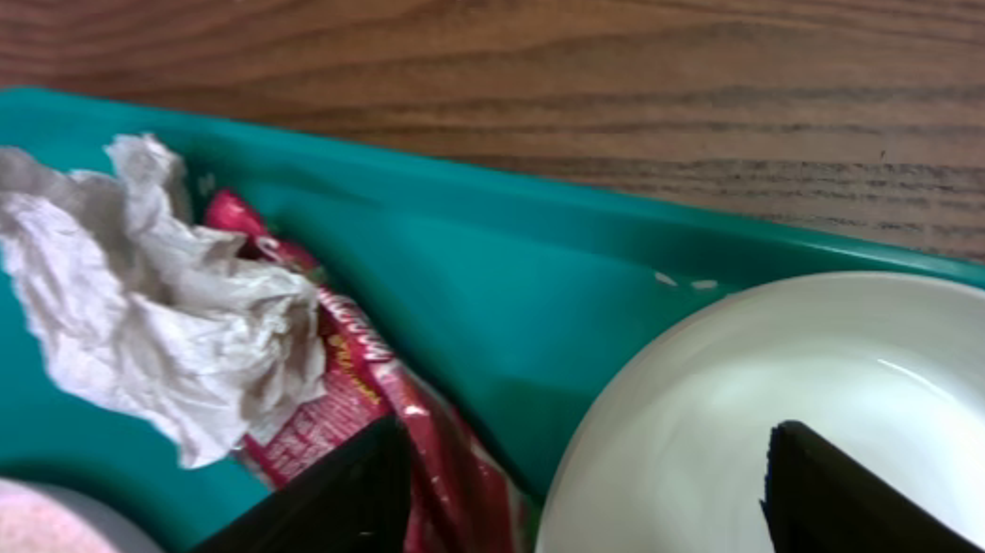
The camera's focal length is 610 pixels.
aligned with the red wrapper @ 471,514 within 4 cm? Nope
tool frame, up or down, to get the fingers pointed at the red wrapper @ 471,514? Move down.
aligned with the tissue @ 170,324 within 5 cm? Nope
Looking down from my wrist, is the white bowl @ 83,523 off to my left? Yep
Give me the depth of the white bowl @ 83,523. Somewhere near 16.2 cm.
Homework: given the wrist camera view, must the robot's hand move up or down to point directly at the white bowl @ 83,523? Direction: down.
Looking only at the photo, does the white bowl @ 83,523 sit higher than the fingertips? Nope.
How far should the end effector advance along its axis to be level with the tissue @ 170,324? About 4.9 cm, forward only.
